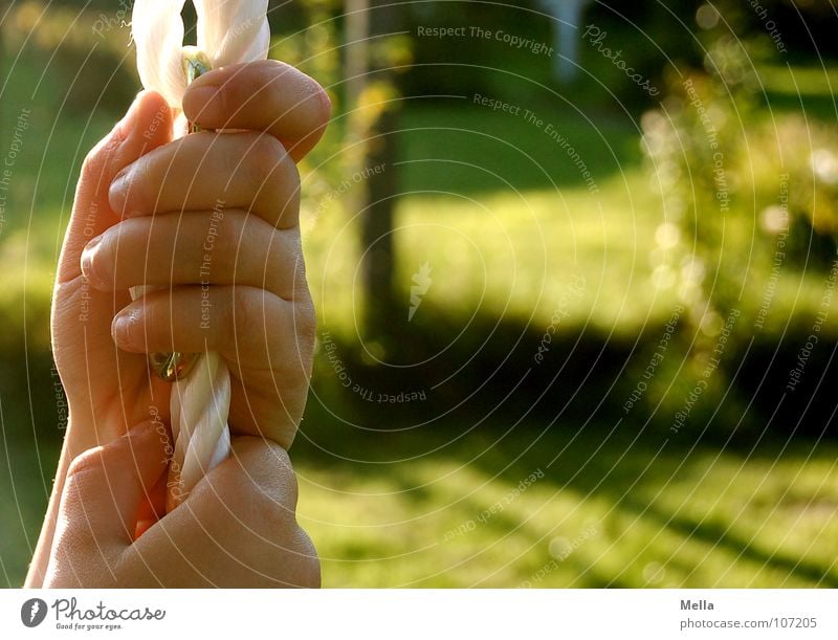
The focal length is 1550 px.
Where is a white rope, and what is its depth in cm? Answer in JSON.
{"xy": [199, 425], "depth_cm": 30.0}
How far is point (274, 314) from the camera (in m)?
0.31
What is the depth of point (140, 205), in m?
0.30
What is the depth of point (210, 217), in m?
0.30
